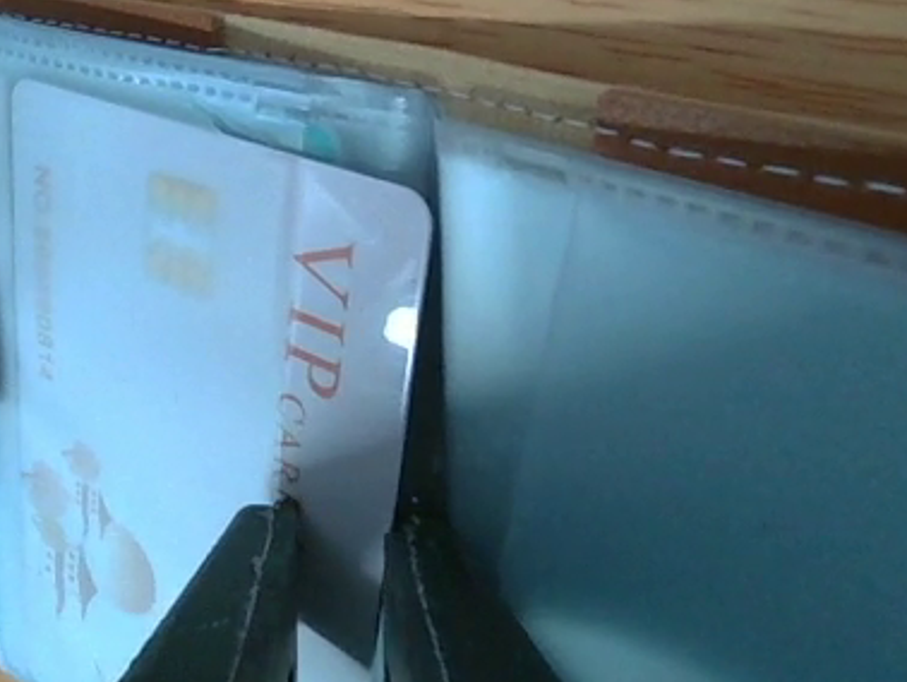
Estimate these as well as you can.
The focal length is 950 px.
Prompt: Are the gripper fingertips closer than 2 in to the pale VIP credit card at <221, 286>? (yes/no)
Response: Yes

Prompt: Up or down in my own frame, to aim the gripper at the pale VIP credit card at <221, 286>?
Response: Up

